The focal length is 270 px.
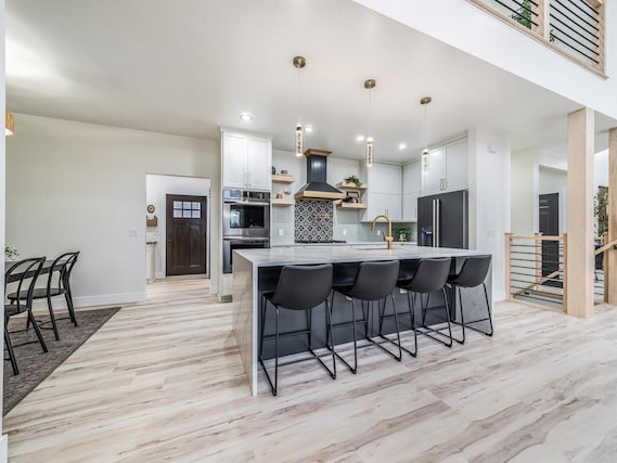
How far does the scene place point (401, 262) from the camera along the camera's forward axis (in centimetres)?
263

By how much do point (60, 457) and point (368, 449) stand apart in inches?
57.8

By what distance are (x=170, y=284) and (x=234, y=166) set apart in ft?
9.70

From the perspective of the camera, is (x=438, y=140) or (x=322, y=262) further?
(x=438, y=140)

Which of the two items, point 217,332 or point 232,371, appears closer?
point 232,371

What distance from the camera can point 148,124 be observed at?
3799 millimetres

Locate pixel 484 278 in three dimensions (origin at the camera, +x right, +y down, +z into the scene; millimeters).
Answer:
(1707, 453, 2615)

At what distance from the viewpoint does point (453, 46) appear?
84.1 inches

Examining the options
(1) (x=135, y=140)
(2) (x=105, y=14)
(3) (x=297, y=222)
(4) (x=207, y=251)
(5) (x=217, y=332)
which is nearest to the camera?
(2) (x=105, y=14)

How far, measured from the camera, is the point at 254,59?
2.34 m

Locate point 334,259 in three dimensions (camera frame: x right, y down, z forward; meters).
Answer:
(0.19, 0.21, 1.97)

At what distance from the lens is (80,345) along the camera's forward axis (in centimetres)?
250

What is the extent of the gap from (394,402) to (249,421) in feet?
2.87

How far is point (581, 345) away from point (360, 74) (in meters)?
3.25

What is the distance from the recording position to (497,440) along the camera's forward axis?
1369mm

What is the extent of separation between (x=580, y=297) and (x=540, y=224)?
3.95 meters

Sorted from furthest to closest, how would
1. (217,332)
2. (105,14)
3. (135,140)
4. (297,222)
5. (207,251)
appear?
(207,251), (297,222), (135,140), (217,332), (105,14)

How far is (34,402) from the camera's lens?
1685mm

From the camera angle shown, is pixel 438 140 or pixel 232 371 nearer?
pixel 232 371

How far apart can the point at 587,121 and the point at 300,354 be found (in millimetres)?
4260

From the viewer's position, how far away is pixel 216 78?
105 inches

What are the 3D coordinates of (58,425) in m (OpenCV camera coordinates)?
(-1.38, 1.07, 1.50)

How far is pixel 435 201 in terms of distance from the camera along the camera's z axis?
4367 mm
